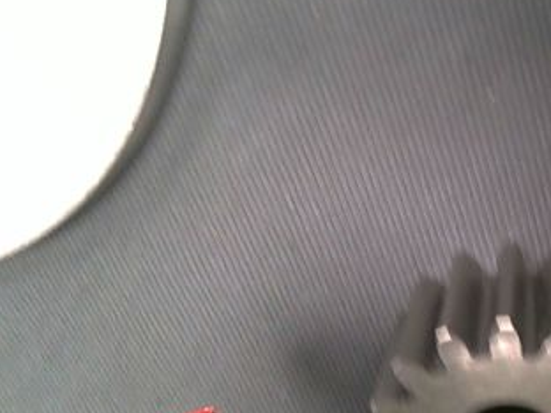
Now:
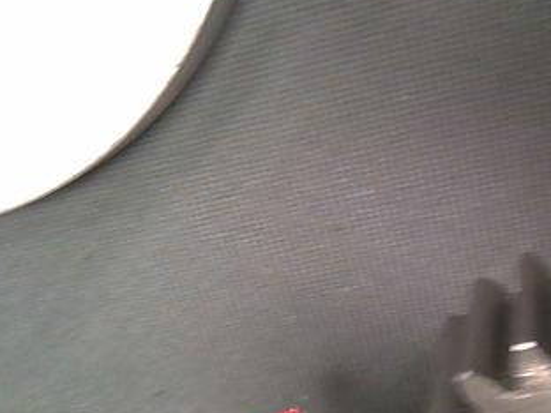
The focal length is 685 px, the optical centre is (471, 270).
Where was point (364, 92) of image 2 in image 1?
[298, 126]
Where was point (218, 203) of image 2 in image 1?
[186, 232]
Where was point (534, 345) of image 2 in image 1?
[450, 334]
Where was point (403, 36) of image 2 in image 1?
[324, 75]
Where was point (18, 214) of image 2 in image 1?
[19, 256]
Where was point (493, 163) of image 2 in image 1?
[418, 177]
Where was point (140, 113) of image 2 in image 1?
[108, 164]
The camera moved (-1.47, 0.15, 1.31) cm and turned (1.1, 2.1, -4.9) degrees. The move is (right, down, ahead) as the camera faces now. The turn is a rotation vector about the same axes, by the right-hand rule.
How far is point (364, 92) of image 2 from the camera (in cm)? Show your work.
Same point in image 1: (298, 126)
Lens distortion: small
Without the rotation = (298, 126) rotated by (-1.1, -2.1, 4.9) degrees = (284, 123)
Parallax in x = 284 − 364 = -80 px
Pixels from centre = 284 − 471 = -187 px
Depth = (focal length × move right − pixels from centre × move ahead) / parallax = (685 × (-1.47) − (-187) × 1.31) / (-80) = (-1006.95 − (-244.97)) / (-80) = -761.98 / (-80) = 9.5 cm
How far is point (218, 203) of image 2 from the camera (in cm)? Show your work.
Same point in image 1: (186, 232)
Lens distortion: small
Without the rotation = (186, 232) rotated by (-1.1, -2.1, 4.9) degrees = (160, 219)
Parallax in x = 160 − 218 = -58 px
Pixels from centre = 160 − 471 = -311 px
Depth = (focal length × move right − pixels from centre × move ahead) / parallax = (685 × (-1.47) − (-311) × 1.31) / (-58) = (-1006.95 − (-407.41)) / (-58) = -599.54 / (-58) = 10.3 cm
